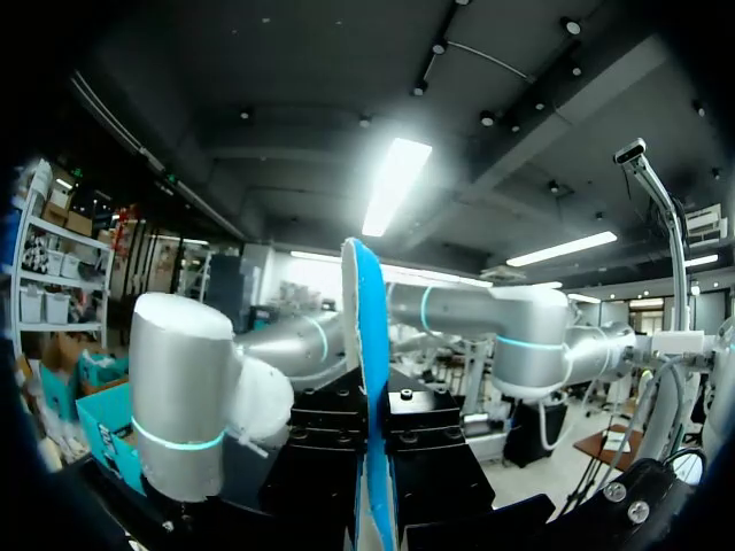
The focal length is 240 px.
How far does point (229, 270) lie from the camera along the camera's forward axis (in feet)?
5.617

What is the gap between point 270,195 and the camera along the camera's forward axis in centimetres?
394.6

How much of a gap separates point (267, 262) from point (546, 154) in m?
5.473

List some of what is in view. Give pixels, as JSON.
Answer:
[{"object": "insole", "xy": [368, 344]}]

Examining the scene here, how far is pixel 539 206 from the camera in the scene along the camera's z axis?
274.3 centimetres

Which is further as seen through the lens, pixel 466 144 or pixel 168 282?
pixel 168 282

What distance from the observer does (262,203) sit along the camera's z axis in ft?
13.991

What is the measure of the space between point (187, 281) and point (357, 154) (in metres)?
3.687

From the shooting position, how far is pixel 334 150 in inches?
100.63

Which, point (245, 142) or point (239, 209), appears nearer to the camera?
point (245, 142)

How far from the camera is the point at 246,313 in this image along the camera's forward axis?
1.837 m

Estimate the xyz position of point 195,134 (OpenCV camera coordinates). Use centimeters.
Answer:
(-237.4, -195.9, 209.4)

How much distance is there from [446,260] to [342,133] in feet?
11.075

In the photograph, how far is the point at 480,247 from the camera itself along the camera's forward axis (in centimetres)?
475.6

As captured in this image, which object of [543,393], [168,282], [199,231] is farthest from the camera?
[199,231]

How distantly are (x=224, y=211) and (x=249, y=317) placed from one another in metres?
2.885

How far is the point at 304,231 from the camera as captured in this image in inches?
197.02

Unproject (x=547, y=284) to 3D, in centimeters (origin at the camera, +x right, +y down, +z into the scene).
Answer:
(435.0, 3.8, 502.3)
